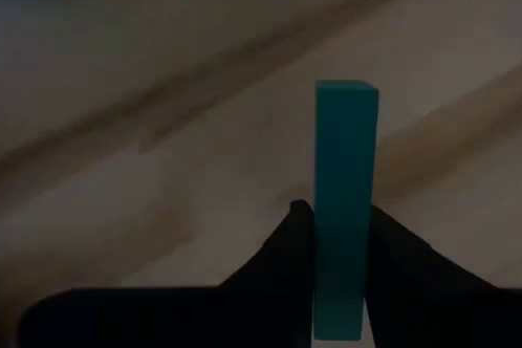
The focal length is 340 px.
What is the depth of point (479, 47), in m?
0.13
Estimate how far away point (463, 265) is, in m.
0.15
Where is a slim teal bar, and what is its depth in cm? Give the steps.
Pixel: (346, 98)
Edges: (314, 209), (370, 211)
Span in the image = √((370 - 314)² + (211 - 209)²) = 56 px
Actual span ≈ 1.3 cm
Distance = focal length × actual span / span in the image = 340 × 1.3 / 56 = 7.9 cm
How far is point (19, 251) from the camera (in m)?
0.14
